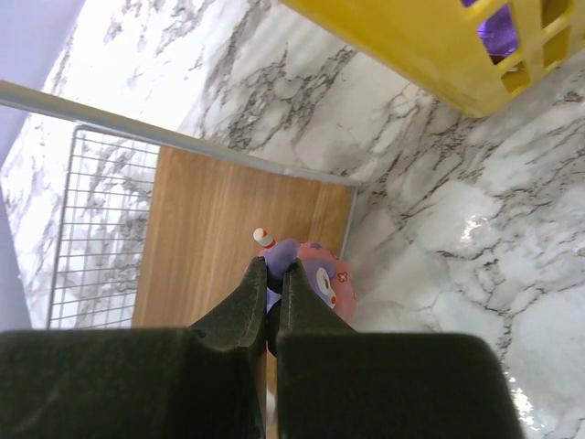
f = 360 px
**Question:** How much further from the lens than the surface at x=401, y=126 is the surface at x=47, y=288? Reply in plain English.
**Answer:** Just about 264 mm.

**Question:** How far away from the viewer does the surface at x=473, y=115 sit? Reply in plain English.
**Answer:** It's roughly 172 mm from the lens.

**Question:** camera to the surface at x=523, y=240 distance pls
Reply in plain English.
**Answer:** Maybe 170 mm.

**Question:** How long would a straight line from the surface at x=47, y=288 to the surface at x=399, y=308 be? Reply in plain English.
**Answer:** approx 472 mm

**Question:** What's the distance to the surface at x=378, y=137 from the camera position? Reply in plain English.
**Answer:** Roughly 213 mm from the viewpoint.

**Question:** Need depth of the surface at x=399, y=308 from the camera. Reply in plain English.
**Answer:** The surface at x=399, y=308 sits about 203 mm away.

**Question:** The surface at x=63, y=155 — depth? Reply in plain English.
**Answer:** Roughly 451 mm from the viewpoint.

